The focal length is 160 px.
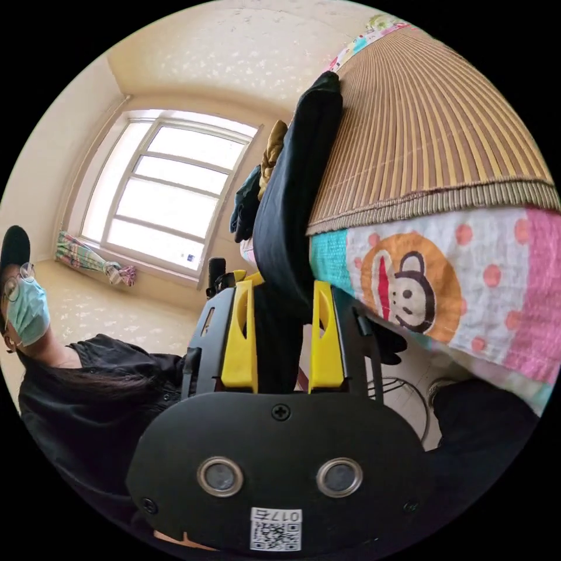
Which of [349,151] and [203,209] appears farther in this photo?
[203,209]

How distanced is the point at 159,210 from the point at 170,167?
1.556ft

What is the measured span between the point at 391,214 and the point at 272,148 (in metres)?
0.484

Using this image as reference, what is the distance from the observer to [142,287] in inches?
46.73

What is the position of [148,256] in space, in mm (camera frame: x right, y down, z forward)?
(-1287, -300, 1270)

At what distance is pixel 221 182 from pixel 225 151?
386mm

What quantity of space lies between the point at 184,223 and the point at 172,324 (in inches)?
37.72

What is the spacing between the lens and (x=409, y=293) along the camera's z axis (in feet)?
0.223

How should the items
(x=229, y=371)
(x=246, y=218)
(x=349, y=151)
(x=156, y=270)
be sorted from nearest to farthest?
(x=229, y=371) < (x=349, y=151) < (x=246, y=218) < (x=156, y=270)

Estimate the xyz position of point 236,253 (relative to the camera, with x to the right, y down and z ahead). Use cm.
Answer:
(-38.9, -30.7, 141.2)

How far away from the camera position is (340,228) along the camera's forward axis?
11.1 cm

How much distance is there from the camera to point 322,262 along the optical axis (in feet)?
0.460

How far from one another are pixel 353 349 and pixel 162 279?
162.1cm

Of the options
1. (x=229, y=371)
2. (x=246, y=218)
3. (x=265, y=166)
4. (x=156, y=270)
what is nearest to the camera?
(x=229, y=371)

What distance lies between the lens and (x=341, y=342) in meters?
0.073

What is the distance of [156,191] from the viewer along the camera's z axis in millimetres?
1192

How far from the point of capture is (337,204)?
0.119m

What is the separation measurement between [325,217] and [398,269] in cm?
8.1

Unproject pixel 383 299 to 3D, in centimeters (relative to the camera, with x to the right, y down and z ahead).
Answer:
(6.3, 0.7, 8.8)

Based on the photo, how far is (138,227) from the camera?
120.6 centimetres

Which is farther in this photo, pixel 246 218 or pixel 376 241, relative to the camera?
pixel 246 218

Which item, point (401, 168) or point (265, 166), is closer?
point (401, 168)

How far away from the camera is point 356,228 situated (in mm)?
99
